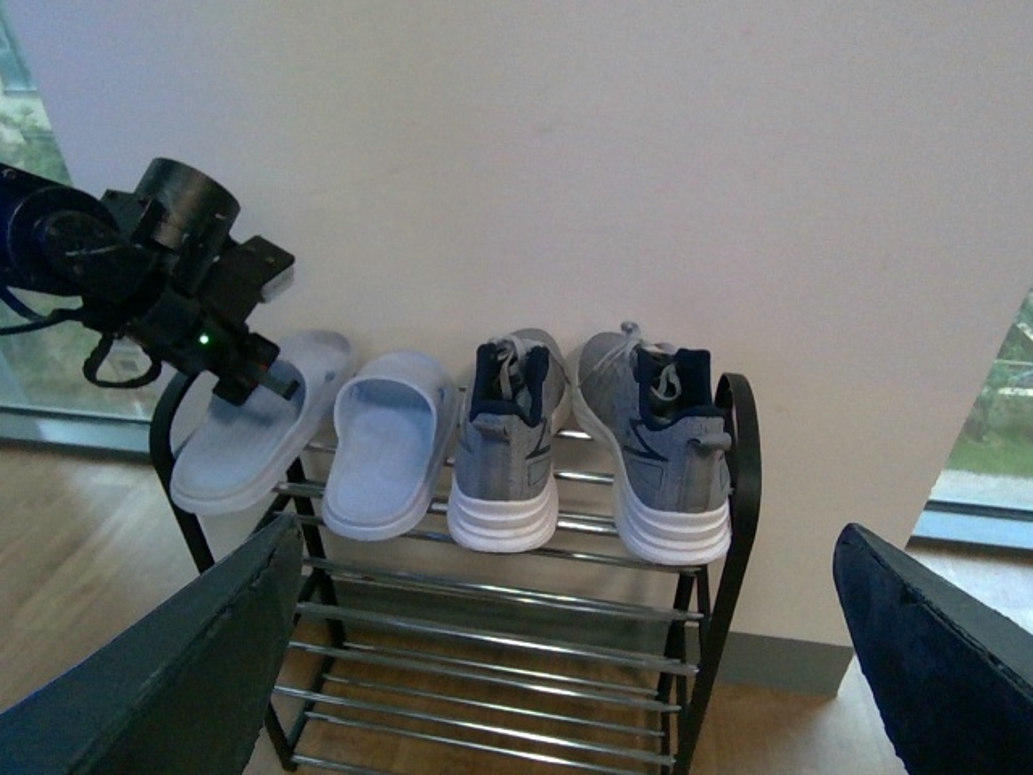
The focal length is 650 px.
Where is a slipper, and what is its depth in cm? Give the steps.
Position in the image: (396, 412)
Edge pixels: (339, 439), (444, 453)
Size in the image = sqrt((444 - 339)^2 + (453 - 439)^2) = 106 px
Actual size: about 8.9 cm
Depth = focal length * actual size / size in the image = 650 * 8.9 / 106 = 54.6 cm
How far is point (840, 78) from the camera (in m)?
0.47
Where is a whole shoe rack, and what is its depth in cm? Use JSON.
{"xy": [443, 670], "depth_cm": 93.2}
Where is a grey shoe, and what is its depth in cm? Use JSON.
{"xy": [643, 402], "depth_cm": 44.3}
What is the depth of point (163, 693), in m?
0.07
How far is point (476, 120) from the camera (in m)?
0.53
